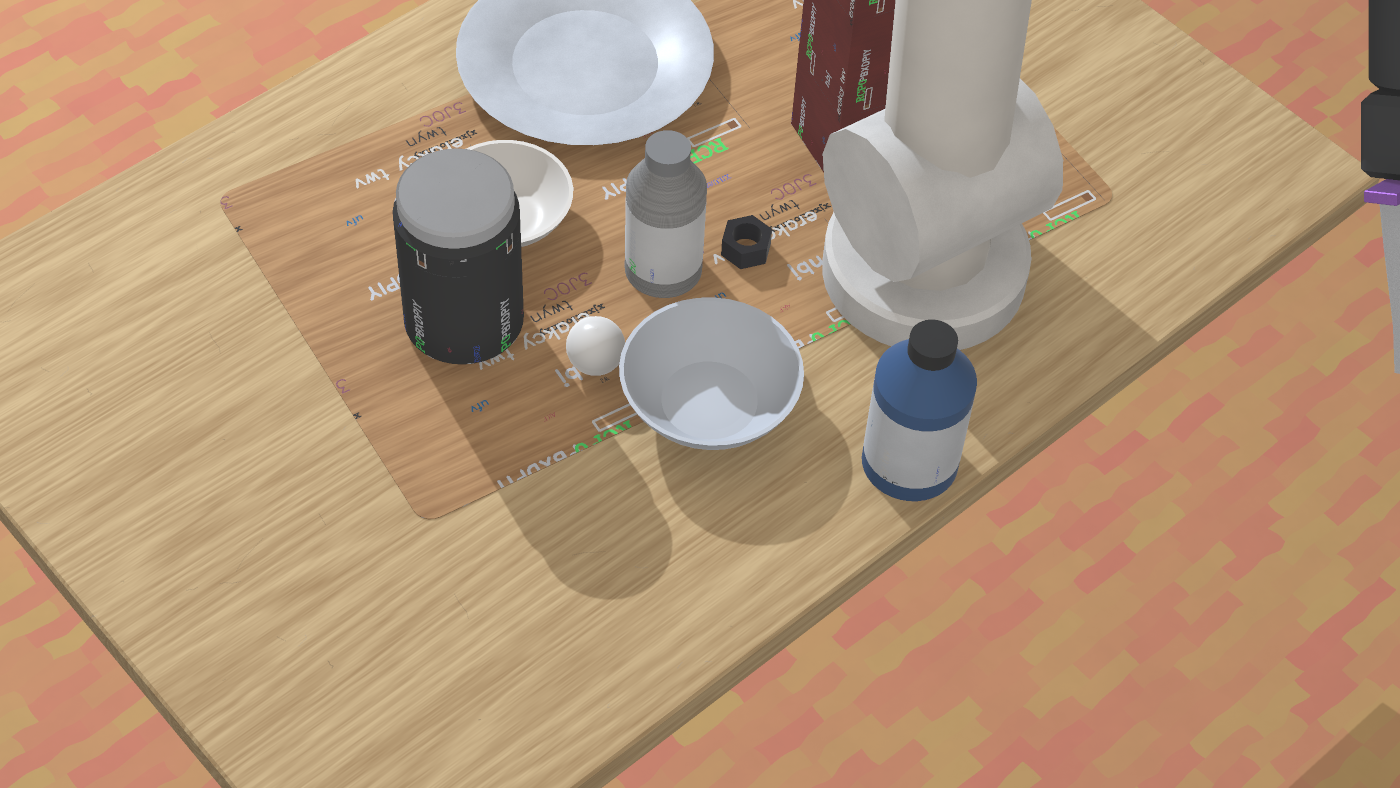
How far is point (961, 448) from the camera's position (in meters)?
1.49

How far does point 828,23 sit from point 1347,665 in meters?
1.01

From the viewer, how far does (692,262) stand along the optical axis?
1.58 m

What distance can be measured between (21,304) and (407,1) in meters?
1.23

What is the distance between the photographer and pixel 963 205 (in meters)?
1.48

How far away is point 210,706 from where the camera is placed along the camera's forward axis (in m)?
1.40

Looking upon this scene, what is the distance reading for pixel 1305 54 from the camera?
2736mm

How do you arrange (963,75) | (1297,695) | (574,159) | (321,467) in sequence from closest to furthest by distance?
(963,75) < (321,467) < (574,159) < (1297,695)

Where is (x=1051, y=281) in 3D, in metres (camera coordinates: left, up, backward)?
(-0.247, 0.079, -1.621)

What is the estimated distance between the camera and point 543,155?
5.365 feet

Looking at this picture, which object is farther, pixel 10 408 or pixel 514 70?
pixel 514 70

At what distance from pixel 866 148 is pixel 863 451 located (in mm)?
198

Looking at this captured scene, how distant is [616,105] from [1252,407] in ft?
3.27

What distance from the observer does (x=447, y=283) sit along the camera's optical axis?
148.0 centimetres

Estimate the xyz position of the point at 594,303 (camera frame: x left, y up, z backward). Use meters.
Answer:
(0.073, 0.062, -1.593)

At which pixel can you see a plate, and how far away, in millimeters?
(585, 65), 1721 millimeters

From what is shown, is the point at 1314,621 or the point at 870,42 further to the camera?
the point at 1314,621

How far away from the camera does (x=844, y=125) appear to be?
5.295ft
